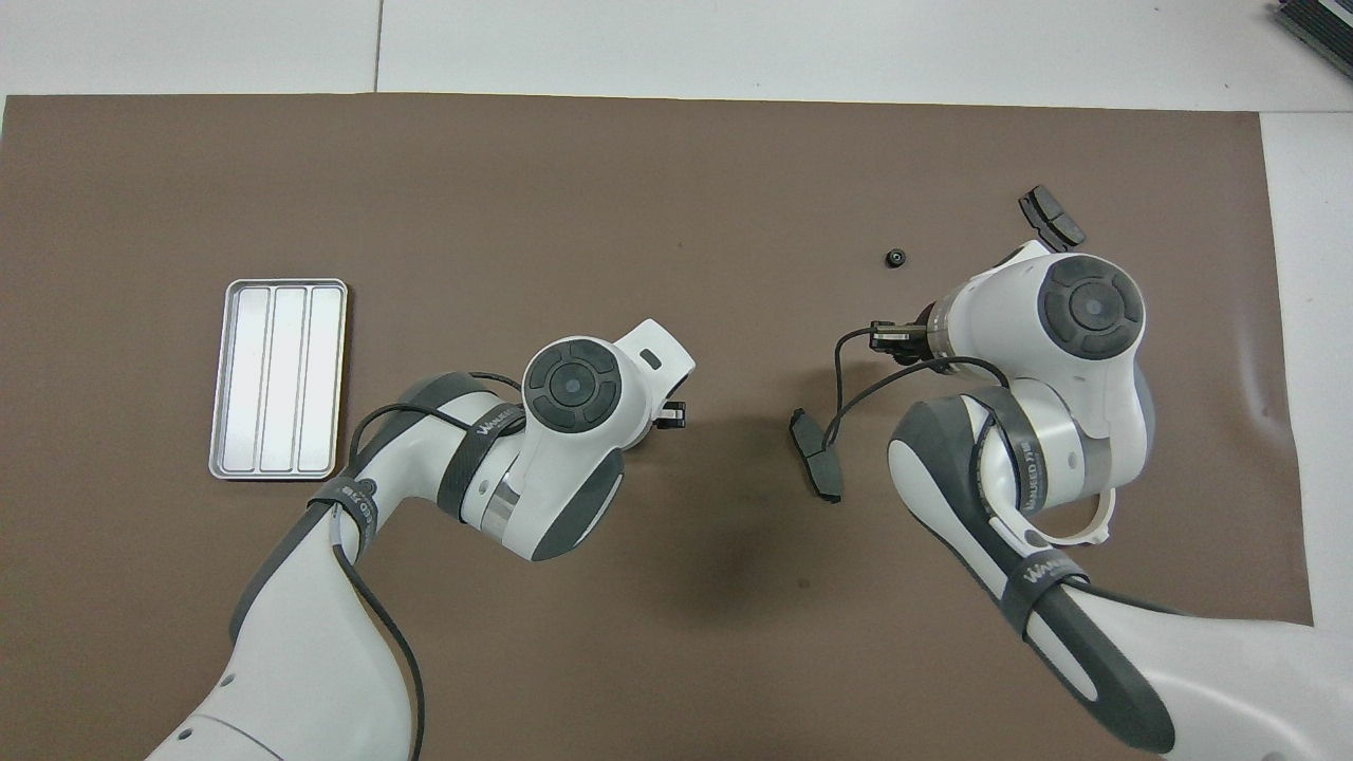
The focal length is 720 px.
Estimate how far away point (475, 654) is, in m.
0.831
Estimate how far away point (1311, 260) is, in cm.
90.2
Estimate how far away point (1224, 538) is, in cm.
85.6
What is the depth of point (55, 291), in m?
0.890
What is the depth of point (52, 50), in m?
0.941
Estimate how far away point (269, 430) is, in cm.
85.9
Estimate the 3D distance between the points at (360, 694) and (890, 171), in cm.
81.8
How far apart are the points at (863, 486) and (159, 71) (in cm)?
103.7
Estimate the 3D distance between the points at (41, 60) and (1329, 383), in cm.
167.8
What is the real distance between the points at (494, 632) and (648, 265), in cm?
47.3
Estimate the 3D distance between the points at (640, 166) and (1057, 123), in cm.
53.8
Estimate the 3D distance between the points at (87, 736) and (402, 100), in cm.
82.5
